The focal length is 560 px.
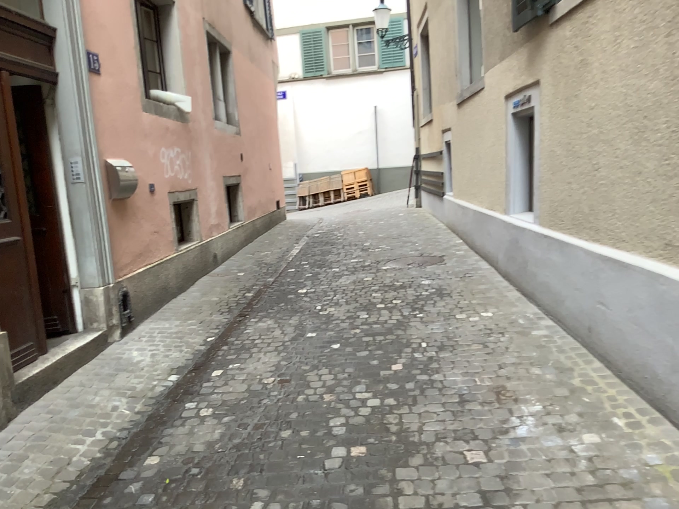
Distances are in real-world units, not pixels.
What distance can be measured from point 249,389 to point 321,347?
820mm

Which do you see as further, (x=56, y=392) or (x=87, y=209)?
(x=87, y=209)

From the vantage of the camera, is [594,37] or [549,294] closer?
[594,37]

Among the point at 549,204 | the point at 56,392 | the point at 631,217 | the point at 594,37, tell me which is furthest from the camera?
the point at 549,204

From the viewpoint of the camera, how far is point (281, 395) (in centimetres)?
351

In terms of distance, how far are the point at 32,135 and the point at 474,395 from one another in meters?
3.57

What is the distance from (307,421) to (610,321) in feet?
6.11

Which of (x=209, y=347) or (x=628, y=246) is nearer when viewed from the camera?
(x=628, y=246)

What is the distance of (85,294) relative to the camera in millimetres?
4477

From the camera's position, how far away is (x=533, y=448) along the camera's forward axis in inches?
105

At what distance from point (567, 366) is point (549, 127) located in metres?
1.84

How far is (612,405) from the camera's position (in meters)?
3.01

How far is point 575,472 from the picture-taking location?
2.44 meters

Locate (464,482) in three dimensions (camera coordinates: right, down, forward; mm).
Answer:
(567, 990, 2441)

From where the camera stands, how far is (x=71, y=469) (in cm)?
280

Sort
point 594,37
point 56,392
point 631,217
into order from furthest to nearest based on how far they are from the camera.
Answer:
1. point 56,392
2. point 594,37
3. point 631,217

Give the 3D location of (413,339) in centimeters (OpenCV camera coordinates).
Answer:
(61, 64, 427)

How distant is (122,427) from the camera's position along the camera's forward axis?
3236 mm

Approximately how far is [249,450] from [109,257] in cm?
236

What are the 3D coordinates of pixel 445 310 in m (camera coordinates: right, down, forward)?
(0.98, 0.49, 4.93)

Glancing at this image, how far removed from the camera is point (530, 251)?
4.74 metres

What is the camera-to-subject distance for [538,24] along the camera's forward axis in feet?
14.1

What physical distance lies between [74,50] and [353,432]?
3472mm
